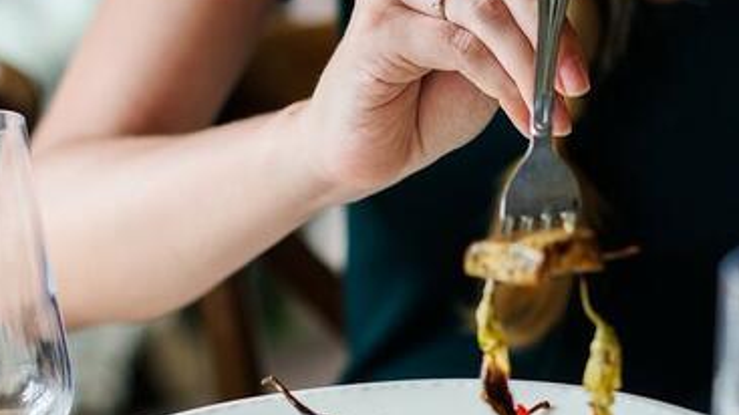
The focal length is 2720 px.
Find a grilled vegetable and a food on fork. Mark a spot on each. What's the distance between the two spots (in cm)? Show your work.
Grilled vegetable: pixel (601, 399), depth: about 104.5 cm
Food on fork: pixel (534, 256), depth: about 101.8 cm
Gap across the image: about 5.9 cm
Depth gap = 104.5 - 101.8 = 2.7 cm
Distance = sqrt(gap across the image^2 + depth gap^2) = sqrt(5.9^2 + 2.7^2) = 6.5 cm
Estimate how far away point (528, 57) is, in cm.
109.9
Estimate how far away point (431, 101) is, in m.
1.200
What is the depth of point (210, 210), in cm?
128.5
